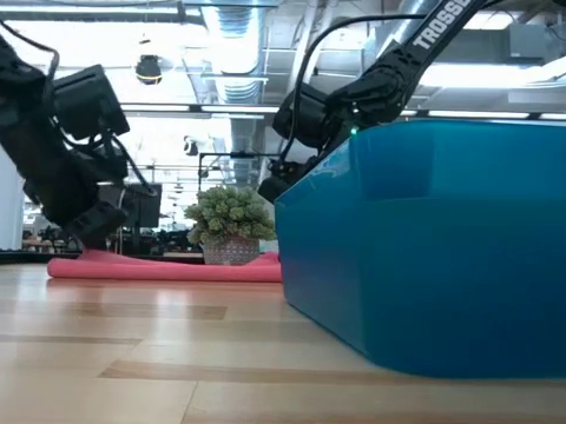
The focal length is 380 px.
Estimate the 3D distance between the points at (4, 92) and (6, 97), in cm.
1.1
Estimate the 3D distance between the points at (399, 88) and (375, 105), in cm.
3.1
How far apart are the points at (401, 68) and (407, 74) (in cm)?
1.0
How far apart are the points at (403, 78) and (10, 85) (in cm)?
43.4
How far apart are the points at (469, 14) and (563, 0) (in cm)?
10.5
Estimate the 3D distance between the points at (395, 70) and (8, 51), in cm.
42.4
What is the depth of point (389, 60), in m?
0.46
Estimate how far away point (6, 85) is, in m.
0.39
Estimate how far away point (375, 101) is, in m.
0.47
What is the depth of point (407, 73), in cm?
45.2
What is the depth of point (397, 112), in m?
0.50
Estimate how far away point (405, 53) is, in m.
0.46
